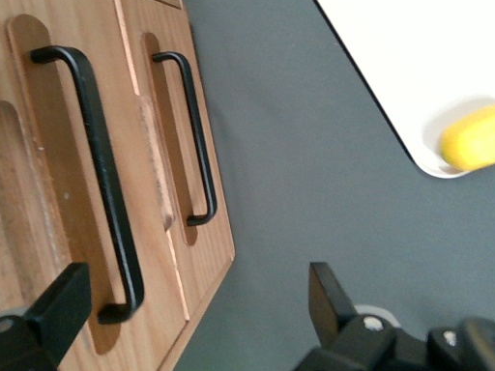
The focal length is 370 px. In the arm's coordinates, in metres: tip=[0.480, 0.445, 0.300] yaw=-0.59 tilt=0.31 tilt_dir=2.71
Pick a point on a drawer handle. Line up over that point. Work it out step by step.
Drawer handle: at (114, 312)
Spot straight below the gripper: (291, 139)
Offset right in the image ≈ -0.071 m
Offset up in the image ≈ -0.062 m
Image right, in the arm's axes = (cos(yaw), sin(yaw)) = (cos(-0.59), sin(-0.59)) = (0.831, -0.556)
Image up, in the arm's axes = (-sin(yaw), cos(yaw)) = (0.556, 0.831)
Move = offset right · image right + offset up · image up = -0.071 · (0.831, -0.556) + (-0.062) · (0.556, 0.831) = (-0.093, -0.012) m
Goal = tip + move = (0.480, 0.445) + (-0.093, -0.012) = (0.387, 0.433) m
Length of the move = √((-0.093)² + (-0.012)²) = 0.094 m
Lined up before the move (within 0.02 m)? 0.094 ≥ 0.02, so no
